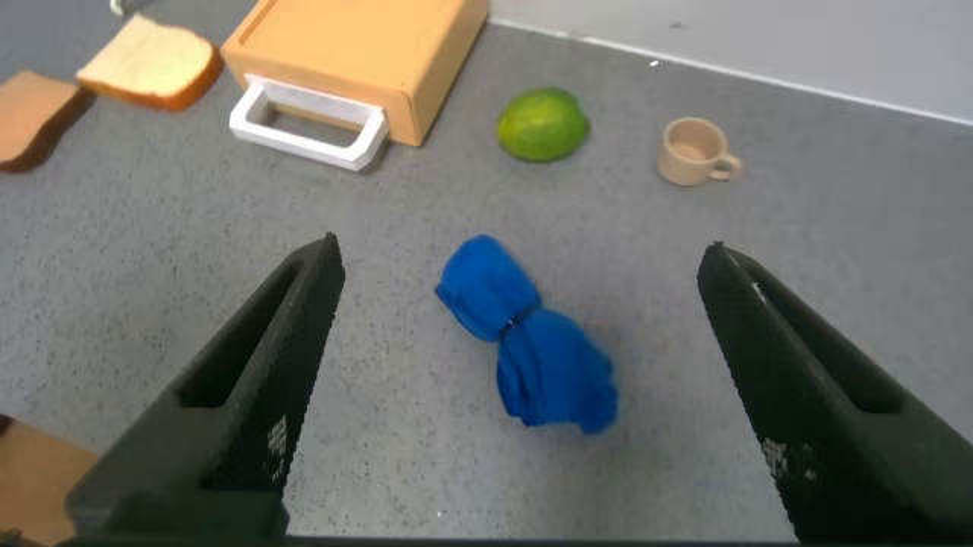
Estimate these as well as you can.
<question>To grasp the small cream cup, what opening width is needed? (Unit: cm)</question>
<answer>6.1 cm, roughly.</answer>
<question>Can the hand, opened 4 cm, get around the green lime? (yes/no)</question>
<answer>no</answer>
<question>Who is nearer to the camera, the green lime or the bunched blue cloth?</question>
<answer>The bunched blue cloth.</answer>
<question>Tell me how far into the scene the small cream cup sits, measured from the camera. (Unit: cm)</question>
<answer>Roughly 46.3 cm.</answer>
